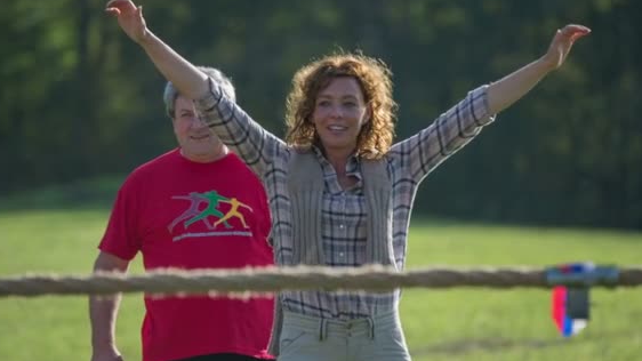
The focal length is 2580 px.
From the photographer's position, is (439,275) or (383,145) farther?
(383,145)

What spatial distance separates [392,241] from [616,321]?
2142 cm

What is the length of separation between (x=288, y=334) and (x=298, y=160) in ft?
2.21

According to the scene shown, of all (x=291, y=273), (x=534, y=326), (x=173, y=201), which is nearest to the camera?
(x=291, y=273)

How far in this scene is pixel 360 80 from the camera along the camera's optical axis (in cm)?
963

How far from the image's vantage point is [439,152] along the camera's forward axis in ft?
31.3

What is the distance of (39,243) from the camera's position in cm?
5524

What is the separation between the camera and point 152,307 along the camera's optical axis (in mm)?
10952

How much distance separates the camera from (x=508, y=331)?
29.7 meters

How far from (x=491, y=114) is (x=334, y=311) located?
41.4 inches

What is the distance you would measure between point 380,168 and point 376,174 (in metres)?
0.08

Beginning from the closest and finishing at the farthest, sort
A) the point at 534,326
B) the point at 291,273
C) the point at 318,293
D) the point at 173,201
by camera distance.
the point at 291,273
the point at 318,293
the point at 173,201
the point at 534,326

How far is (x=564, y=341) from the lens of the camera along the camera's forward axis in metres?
27.2

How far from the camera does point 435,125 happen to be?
9493mm

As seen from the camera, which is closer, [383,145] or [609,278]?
[609,278]

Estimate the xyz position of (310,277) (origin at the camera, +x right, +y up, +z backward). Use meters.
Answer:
(-0.03, -0.24, -6.51)

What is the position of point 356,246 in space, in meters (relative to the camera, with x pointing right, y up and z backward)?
(0.13, -0.23, -9.14)

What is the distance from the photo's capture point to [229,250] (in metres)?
10.8

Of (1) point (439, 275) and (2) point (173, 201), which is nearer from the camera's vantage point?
(1) point (439, 275)

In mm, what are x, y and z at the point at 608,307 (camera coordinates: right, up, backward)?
(3729, -1653, -33532)

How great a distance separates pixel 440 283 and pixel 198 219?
14.7 feet

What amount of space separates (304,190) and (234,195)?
1.88m

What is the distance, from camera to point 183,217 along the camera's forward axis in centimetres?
1094
